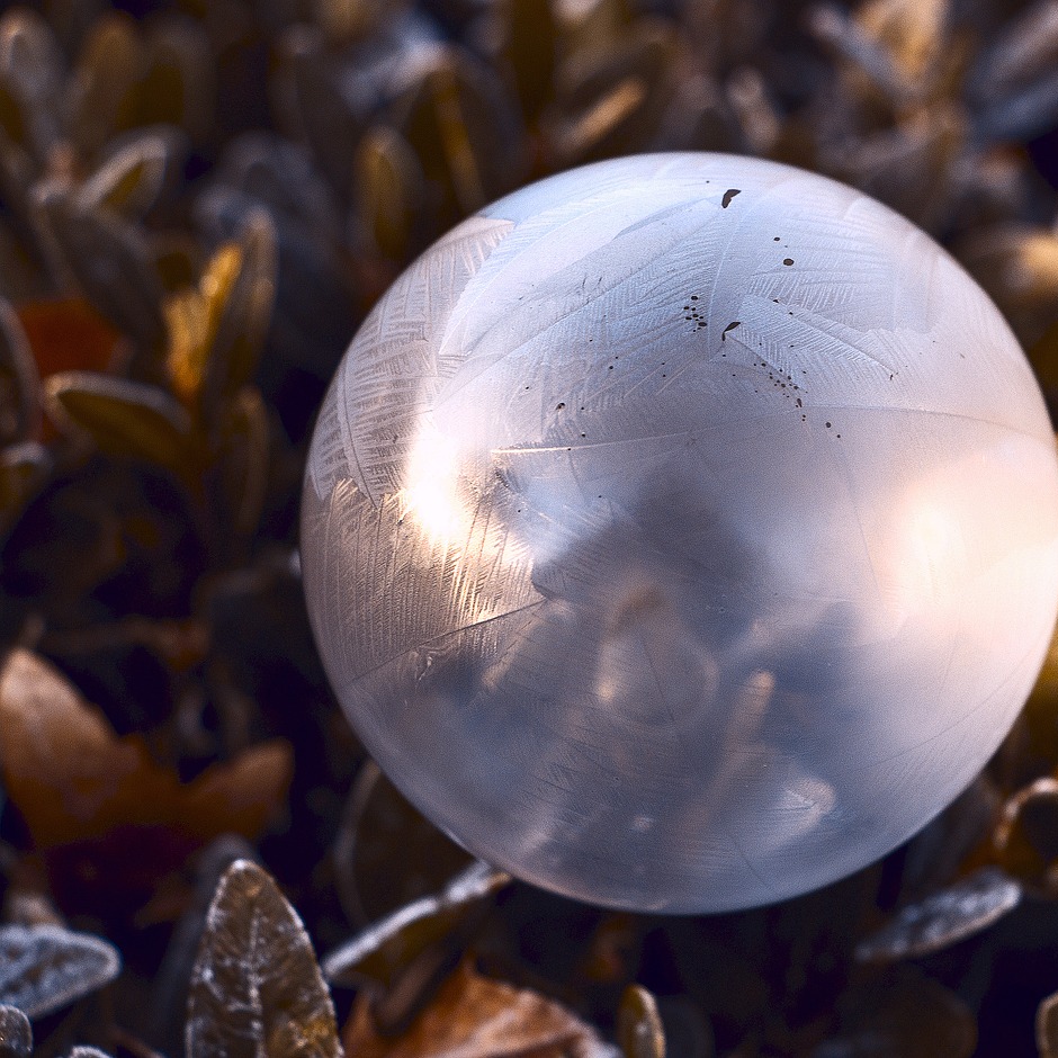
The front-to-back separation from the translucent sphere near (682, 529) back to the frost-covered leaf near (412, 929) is 2.9 cm.
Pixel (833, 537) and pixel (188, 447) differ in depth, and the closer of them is pixel (833, 537).
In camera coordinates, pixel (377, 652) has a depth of 17.2 cm.
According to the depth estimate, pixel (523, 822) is 17.3 cm from the camera.
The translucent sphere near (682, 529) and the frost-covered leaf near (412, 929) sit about 5.2 cm from each other.
